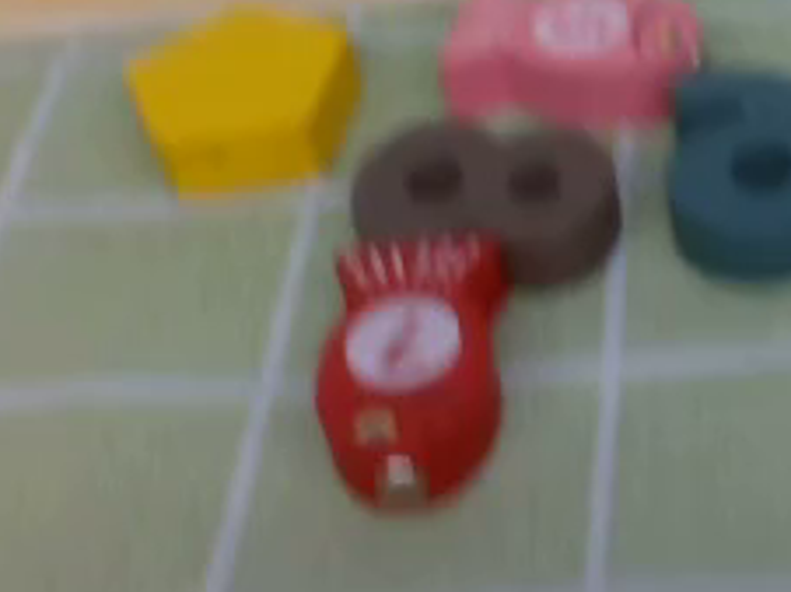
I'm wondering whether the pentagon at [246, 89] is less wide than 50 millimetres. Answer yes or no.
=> yes
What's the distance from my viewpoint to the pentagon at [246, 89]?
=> In camera coordinates, the pentagon at [246, 89] has a depth of 324 millimetres.
